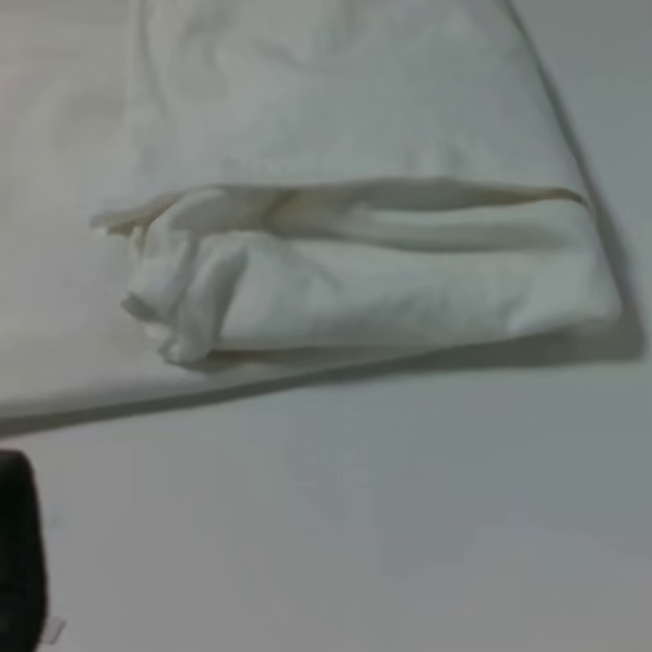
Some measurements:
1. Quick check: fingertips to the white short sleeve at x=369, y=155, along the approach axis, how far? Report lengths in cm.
36.5 centimetres
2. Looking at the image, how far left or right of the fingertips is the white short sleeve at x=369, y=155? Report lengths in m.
0.025 metres left
